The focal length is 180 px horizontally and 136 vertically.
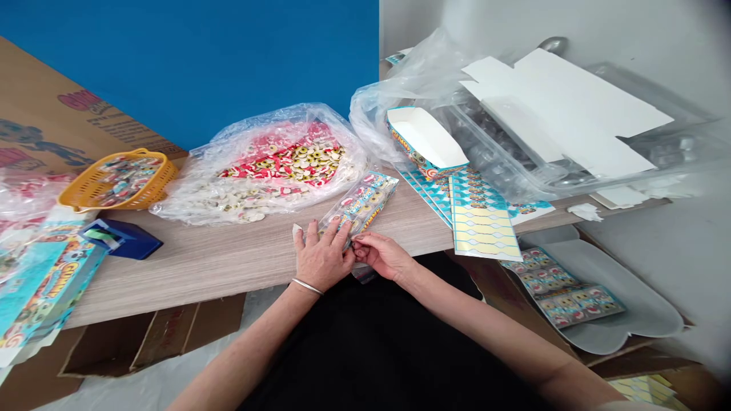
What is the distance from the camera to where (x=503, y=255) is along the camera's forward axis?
13.88 inches

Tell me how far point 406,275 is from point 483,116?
53.1cm

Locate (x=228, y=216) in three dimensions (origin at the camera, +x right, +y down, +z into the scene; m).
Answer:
(-0.340, 0.039, 0.459)

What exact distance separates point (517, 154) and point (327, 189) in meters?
0.44

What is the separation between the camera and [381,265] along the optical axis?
333 millimetres

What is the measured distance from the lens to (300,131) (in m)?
0.47

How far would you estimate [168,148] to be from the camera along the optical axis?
57.6 centimetres

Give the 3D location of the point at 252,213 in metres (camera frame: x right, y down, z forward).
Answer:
(-0.274, 0.028, 0.455)

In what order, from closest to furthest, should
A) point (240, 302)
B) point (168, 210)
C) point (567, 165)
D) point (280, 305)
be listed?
point (280, 305), point (567, 165), point (168, 210), point (240, 302)

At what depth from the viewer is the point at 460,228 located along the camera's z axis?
0.39 meters

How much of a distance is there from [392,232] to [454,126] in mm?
427

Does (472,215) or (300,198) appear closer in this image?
(472,215)

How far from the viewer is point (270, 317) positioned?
260 millimetres

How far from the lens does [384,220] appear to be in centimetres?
42.9

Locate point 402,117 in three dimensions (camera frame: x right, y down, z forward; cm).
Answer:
(12.6, -34.2, 52.5)

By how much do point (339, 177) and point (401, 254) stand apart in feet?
0.94

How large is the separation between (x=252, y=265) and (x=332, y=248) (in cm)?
22.2

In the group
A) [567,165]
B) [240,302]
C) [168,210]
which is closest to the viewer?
[567,165]

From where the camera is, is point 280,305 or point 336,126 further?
point 336,126

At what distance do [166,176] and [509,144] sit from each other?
0.87m

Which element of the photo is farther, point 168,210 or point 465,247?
point 168,210

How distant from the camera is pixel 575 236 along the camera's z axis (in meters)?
0.56

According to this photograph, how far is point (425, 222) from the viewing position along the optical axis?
41.6 cm
